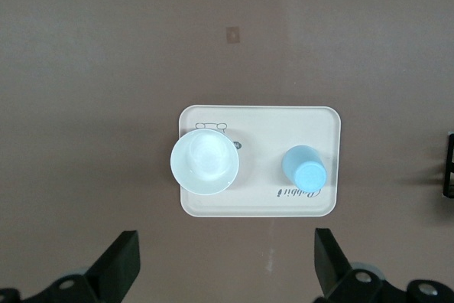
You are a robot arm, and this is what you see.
(1) Suppose the gripper grabbed at its current spot and missed the light blue cup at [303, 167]; from the camera's view, was the light blue cup to the left or right of the miss?
Solution: Right.
(2) If this photo were placed immediately to the left of another photo, would the light blue cup be closer to the join than to this photo's outer edge?
Solution: Yes.
